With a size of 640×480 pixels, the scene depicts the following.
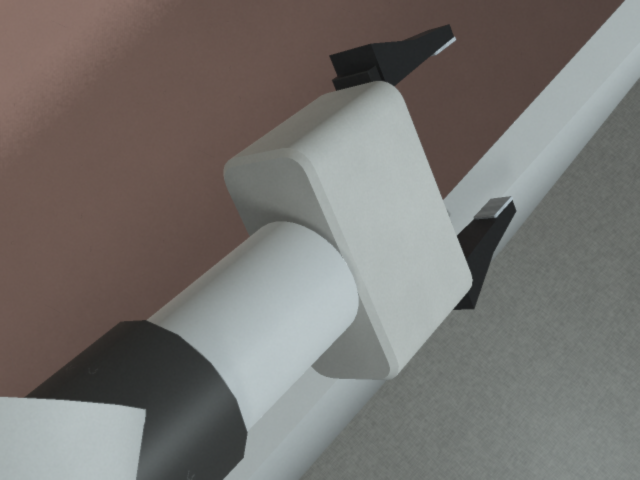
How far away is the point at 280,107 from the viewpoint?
80.1 centimetres

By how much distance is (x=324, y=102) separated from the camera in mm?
347

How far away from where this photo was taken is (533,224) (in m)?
1.652

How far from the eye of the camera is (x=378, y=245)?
32.4 centimetres

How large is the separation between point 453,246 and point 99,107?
51.9 centimetres

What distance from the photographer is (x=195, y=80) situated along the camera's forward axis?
807 mm

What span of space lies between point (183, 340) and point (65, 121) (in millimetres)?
582

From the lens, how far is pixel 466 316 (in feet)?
5.288

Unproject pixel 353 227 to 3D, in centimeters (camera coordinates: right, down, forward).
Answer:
(1.1, -0.4, 31.5)

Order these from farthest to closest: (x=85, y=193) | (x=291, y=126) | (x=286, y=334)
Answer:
(x=85, y=193)
(x=291, y=126)
(x=286, y=334)

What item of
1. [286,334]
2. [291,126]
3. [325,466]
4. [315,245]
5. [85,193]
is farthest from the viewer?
[325,466]

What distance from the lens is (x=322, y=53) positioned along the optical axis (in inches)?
32.00

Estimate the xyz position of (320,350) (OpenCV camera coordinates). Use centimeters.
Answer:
(0.0, 3.6, 30.3)

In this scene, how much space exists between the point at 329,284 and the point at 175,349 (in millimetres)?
64

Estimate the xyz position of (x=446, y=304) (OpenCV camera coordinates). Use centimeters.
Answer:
(4.8, 2.5, 35.2)

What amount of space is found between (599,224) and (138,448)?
1.519 metres

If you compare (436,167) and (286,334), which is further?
(436,167)

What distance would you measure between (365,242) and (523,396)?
4.361 feet

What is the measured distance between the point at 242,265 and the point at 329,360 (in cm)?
6.9

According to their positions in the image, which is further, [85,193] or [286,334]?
[85,193]

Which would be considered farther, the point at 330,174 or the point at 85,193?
the point at 85,193

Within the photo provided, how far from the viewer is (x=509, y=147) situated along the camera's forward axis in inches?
18.06

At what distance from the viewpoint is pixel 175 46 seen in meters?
0.815
